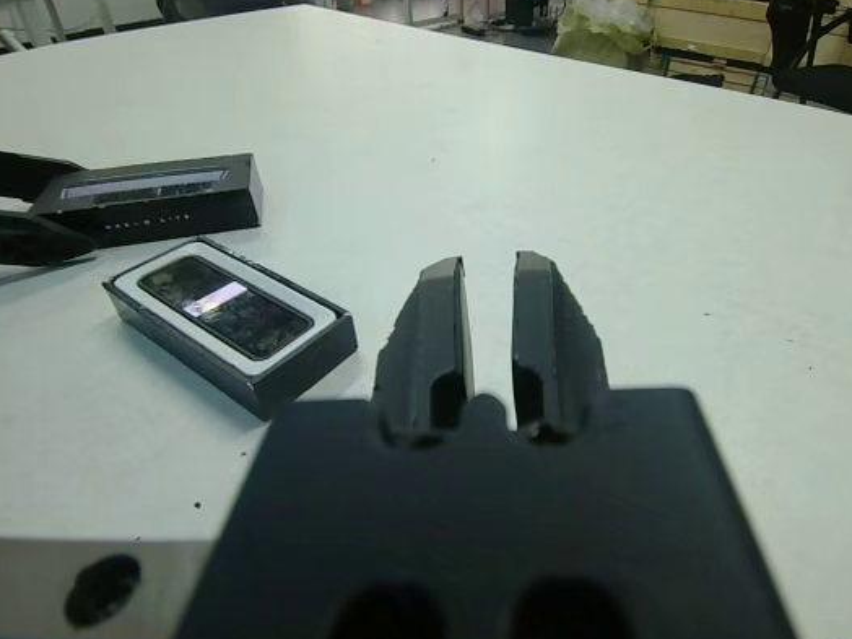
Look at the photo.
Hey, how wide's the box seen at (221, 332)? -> Around 5.2 cm across.
